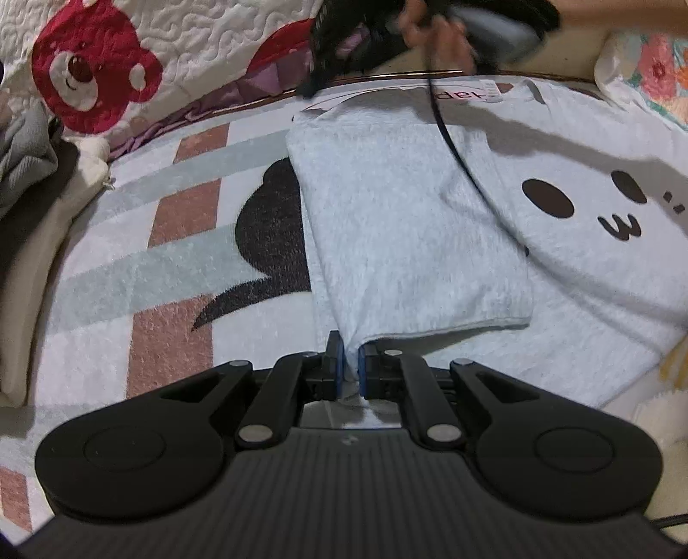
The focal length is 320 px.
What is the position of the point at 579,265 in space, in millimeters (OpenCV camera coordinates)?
(163, 0, 185)

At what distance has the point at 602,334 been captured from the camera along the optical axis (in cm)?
15.2

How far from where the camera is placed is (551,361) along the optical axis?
0.149 meters

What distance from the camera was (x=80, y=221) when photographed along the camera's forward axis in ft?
0.918

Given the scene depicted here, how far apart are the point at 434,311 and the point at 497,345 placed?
0.042m

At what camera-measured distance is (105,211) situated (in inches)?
11.13

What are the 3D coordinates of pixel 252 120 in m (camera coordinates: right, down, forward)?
(-0.119, -0.180, 0.356)

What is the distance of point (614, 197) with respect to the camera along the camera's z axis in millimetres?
228

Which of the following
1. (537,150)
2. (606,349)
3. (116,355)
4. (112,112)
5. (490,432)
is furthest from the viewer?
(112,112)

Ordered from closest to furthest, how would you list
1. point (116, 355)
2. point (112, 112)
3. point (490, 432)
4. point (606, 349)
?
point (490, 432), point (606, 349), point (116, 355), point (112, 112)

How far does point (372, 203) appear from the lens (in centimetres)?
20.5

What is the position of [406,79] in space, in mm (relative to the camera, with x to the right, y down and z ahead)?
(83, -266, 399)

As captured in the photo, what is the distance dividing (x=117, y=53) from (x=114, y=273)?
31.5 cm

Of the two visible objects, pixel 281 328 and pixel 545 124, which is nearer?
pixel 281 328

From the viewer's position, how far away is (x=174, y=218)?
257 mm

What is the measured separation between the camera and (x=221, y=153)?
31.5 cm

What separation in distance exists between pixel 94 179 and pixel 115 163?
74mm

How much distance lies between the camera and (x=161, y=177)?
0.304 m

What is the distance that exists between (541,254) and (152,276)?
0.948ft

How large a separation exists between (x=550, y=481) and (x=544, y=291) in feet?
0.534

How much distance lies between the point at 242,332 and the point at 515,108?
399 millimetres

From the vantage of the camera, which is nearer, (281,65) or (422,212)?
(422,212)

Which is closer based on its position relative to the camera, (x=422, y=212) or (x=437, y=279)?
(x=437, y=279)
